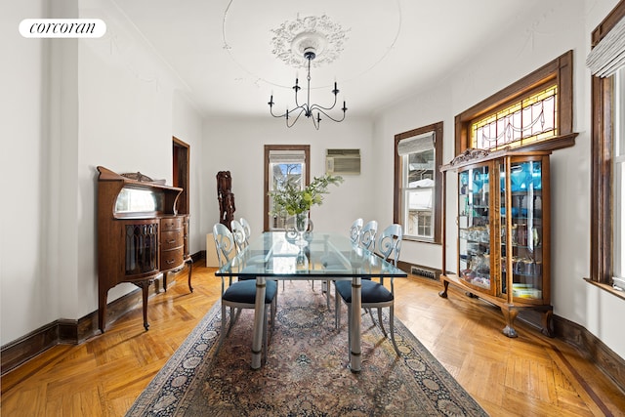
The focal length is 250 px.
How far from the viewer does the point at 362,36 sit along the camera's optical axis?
8.46 feet

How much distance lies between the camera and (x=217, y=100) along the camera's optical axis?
13.8ft

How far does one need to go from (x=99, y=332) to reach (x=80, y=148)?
1.55 meters

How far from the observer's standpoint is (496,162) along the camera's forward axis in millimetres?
2357

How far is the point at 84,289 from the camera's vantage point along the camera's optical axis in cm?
206

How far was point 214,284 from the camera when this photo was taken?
136 inches

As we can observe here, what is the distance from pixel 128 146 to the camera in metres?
2.59

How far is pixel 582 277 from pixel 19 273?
417 centimetres

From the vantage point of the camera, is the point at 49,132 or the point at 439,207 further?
the point at 439,207

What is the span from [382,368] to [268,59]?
3330 mm

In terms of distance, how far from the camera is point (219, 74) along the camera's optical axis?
3400 mm

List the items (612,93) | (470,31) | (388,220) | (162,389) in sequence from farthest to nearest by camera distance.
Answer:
(388,220) > (470,31) > (612,93) > (162,389)

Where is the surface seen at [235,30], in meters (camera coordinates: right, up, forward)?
(-0.78, 1.80, 2.51)

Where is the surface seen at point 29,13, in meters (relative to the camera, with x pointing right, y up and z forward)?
(-2.03, 1.40, 1.78)

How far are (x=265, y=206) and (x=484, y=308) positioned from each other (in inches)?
152

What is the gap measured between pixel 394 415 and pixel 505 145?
2.91m

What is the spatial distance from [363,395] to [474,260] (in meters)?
2.03

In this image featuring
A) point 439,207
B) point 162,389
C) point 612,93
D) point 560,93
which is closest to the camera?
point 162,389

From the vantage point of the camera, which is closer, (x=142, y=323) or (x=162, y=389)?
(x=162, y=389)

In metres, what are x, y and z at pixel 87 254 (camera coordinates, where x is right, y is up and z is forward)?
(-1.90, -0.39, 2.09)

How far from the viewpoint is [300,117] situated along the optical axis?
4902 mm

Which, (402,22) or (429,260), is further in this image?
(429,260)

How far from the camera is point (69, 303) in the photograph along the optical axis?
1.98 metres
